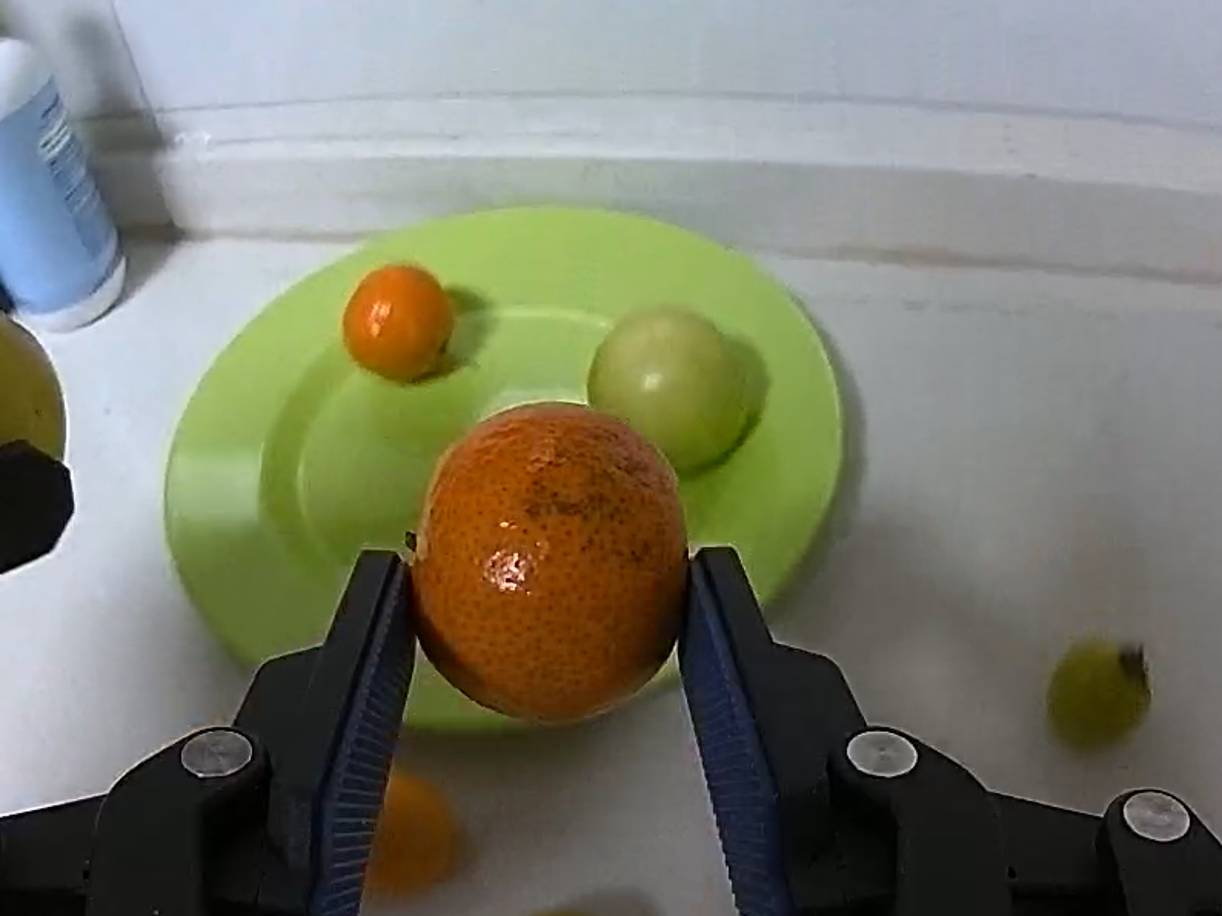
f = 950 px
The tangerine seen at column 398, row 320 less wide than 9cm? Yes
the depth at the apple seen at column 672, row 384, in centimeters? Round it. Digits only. 27
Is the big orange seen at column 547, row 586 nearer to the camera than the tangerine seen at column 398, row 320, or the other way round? big orange
